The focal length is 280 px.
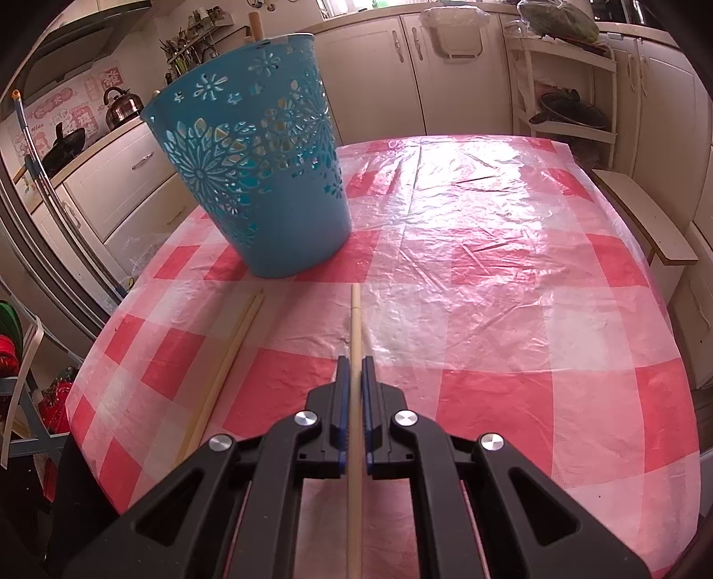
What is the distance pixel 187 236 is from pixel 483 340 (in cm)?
35.6

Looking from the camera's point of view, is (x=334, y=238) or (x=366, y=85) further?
(x=366, y=85)

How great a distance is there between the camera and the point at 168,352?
17.9 cm

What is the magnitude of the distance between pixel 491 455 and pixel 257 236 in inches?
6.75

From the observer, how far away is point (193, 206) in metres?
1.14

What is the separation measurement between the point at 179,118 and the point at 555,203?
0.890 feet

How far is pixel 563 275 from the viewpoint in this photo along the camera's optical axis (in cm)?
13.2

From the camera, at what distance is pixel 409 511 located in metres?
0.08

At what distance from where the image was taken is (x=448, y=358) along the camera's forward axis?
0.411ft

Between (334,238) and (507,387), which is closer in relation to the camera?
(507,387)

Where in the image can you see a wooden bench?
[642,213]

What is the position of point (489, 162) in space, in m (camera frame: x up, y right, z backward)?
(0.144, 0.140, -0.240)

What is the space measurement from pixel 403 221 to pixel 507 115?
1.00 meters

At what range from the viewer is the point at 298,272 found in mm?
198

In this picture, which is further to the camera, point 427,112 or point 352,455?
point 427,112

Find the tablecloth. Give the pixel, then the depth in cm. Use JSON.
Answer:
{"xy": [490, 267], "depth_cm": 15.4}

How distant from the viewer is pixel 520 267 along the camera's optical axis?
0.15m

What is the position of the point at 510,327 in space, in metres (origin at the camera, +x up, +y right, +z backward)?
(-0.015, 0.079, -0.125)

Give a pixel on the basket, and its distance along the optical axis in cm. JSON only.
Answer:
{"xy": [258, 177], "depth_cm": 13.7}

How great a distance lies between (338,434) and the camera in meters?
0.08
